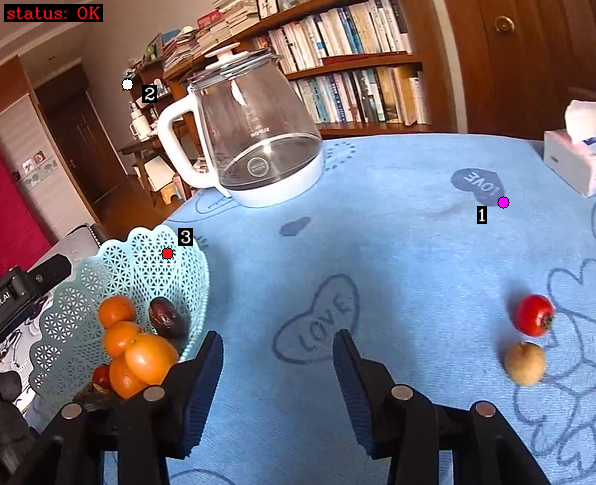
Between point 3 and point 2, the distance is 2.870 m.
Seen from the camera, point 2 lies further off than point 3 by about 1.889 m.
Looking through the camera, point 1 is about 0.243 m away.
